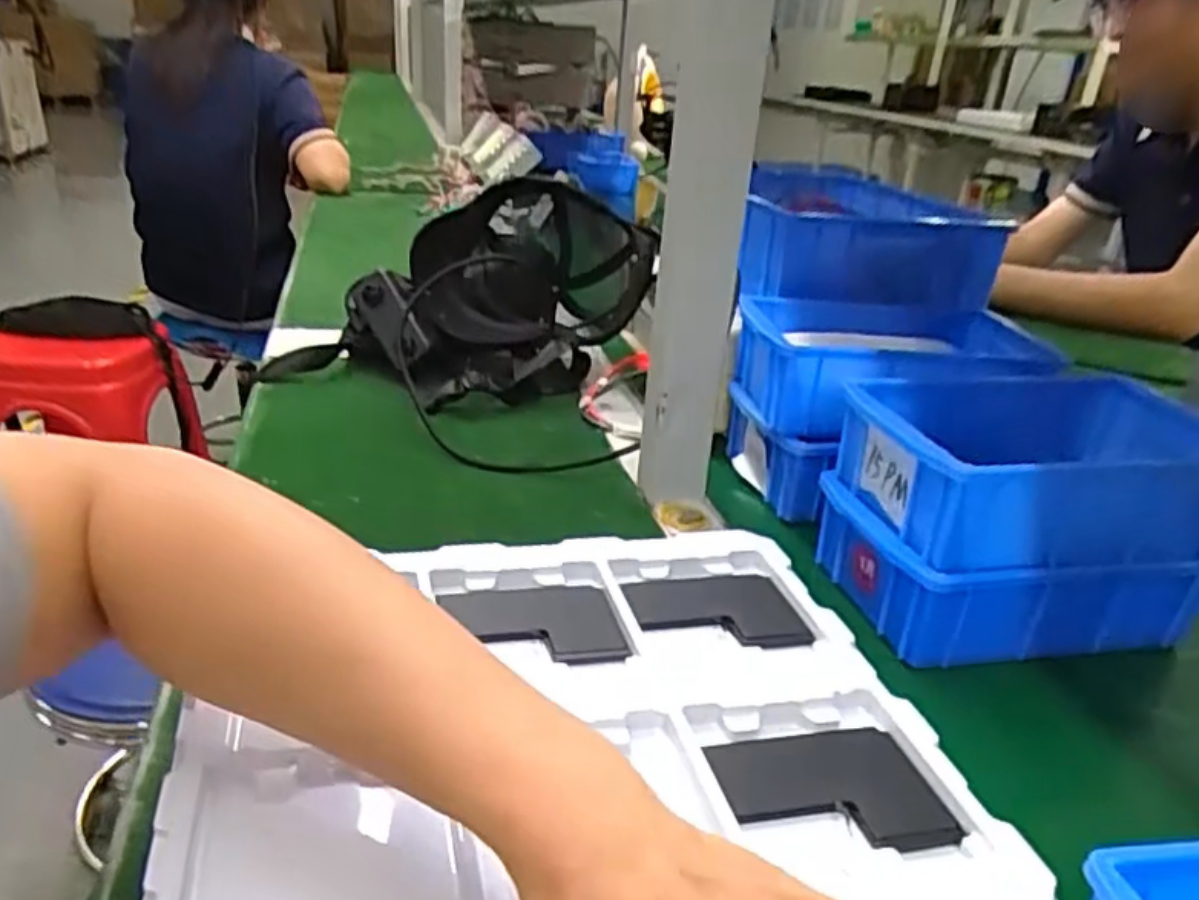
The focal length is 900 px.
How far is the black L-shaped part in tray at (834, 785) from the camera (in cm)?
38.1
